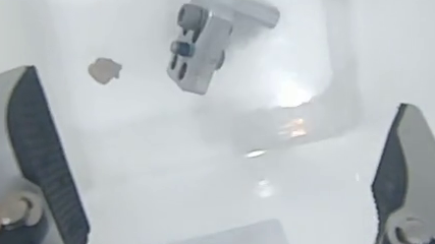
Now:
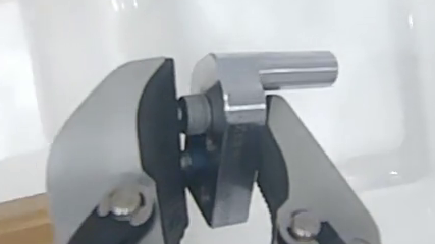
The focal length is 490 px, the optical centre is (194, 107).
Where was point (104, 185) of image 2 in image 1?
moved
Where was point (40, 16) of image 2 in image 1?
out of view
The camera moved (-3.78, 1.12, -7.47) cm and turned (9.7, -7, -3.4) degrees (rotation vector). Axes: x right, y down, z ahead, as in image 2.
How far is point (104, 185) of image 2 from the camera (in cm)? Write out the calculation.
In image 1: it moved, so can't triangulate
Estimated depth: about 10.3 cm
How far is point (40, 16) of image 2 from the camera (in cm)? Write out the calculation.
In image 1: out of view, so can't triangulate
Estimated depth: about 21.5 cm
